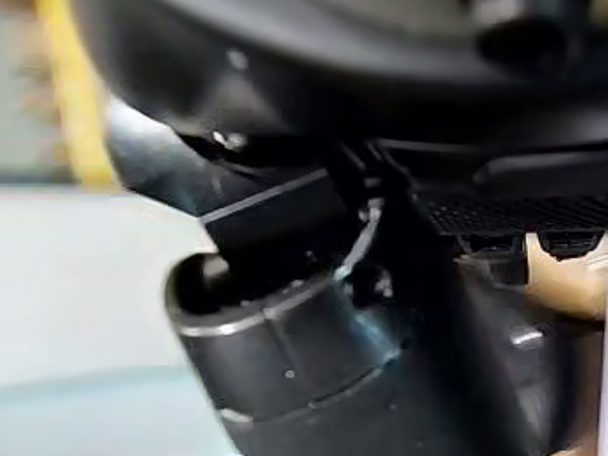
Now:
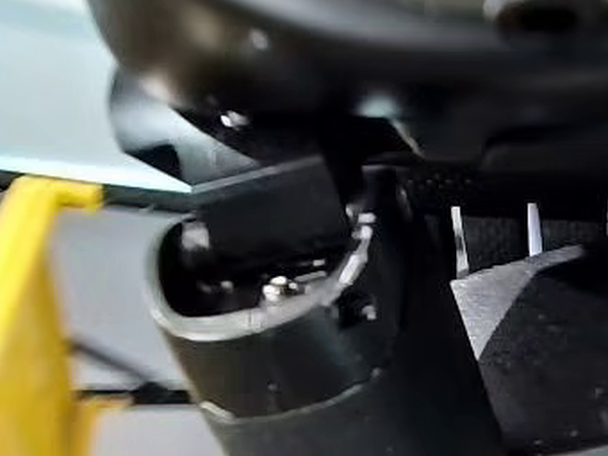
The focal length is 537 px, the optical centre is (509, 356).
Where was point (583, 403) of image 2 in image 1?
moved
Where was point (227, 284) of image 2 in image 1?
on the gripper
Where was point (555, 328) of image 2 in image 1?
moved
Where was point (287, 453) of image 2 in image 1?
on the gripper
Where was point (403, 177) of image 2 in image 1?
on the gripper
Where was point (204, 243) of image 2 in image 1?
on the gripper
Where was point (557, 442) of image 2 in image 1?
moved
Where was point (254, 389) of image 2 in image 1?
on the gripper
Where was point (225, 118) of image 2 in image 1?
on the gripper
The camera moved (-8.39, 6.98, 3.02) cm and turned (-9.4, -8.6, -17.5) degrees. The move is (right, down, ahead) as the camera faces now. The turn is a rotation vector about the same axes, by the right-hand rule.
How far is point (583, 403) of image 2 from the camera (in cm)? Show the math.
Match in image 1: it moved, so can't triangulate
Depth ≈ 10.5 cm
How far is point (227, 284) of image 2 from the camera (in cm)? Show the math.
Match in image 1: it moves with the camera, so can't triangulate
Depth ≈ 7.0 cm
